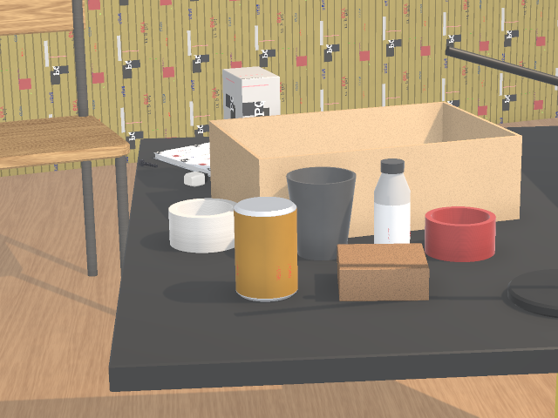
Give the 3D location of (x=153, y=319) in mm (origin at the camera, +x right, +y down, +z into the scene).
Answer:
(-143, 125, 1517)

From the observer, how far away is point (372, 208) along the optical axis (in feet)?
5.924

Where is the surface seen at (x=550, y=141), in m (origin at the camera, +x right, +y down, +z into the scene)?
(0.475, -0.118, 2.336)

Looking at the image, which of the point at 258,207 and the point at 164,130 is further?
the point at 164,130

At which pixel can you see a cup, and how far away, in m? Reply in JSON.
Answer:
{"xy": [322, 209], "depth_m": 1.684}

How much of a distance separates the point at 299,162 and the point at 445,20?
3756 millimetres

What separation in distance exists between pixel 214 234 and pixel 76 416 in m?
1.238

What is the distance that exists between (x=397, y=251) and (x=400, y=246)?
0.022 meters

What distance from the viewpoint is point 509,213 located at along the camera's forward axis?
1872 mm

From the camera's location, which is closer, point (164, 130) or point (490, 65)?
point (490, 65)

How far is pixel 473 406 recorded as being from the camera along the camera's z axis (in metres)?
2.879

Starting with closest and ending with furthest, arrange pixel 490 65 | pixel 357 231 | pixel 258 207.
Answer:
pixel 490 65 → pixel 258 207 → pixel 357 231

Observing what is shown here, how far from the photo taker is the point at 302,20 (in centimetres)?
515.8

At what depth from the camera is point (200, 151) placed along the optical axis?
2.268 meters

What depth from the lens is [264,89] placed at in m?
1.992

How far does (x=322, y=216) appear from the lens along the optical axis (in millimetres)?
1688

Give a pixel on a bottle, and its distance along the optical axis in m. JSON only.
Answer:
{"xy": [391, 204], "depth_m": 1.675}

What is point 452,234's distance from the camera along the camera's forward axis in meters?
1.690

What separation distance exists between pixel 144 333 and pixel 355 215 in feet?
1.414
